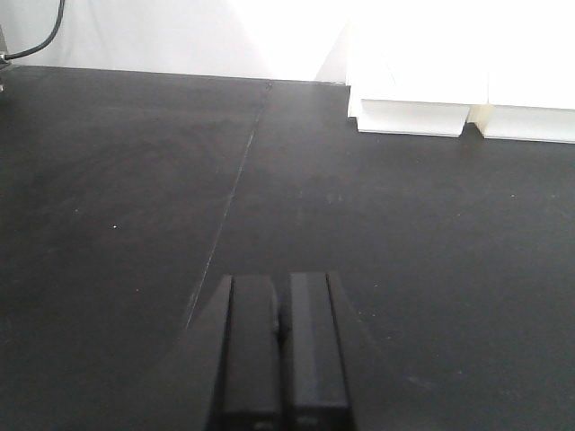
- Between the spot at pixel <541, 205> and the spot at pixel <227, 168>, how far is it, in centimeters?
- 32.3cm
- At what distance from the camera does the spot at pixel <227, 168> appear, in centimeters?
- 48.9cm
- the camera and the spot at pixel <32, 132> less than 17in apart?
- no
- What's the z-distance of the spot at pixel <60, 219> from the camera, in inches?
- 15.7in
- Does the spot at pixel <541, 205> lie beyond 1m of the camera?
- no
